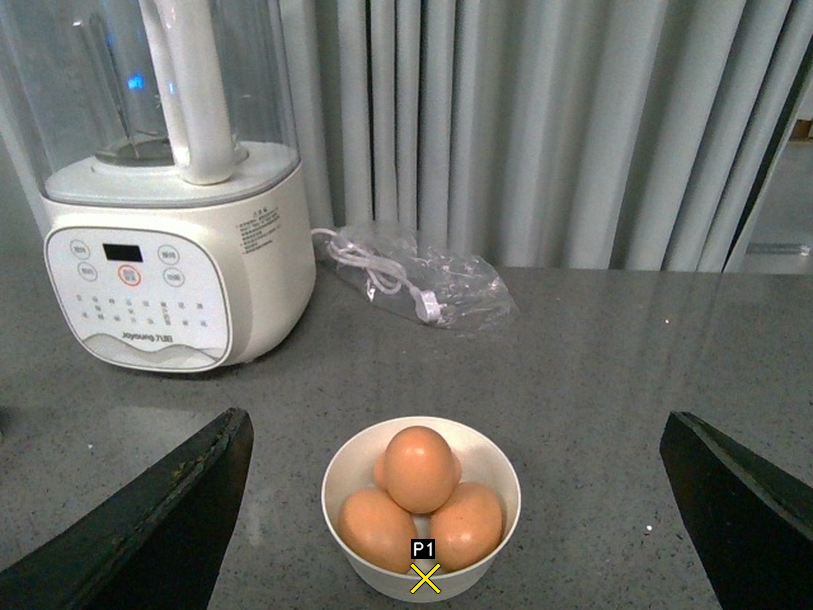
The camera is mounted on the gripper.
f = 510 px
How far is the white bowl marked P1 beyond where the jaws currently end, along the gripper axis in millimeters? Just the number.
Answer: 77
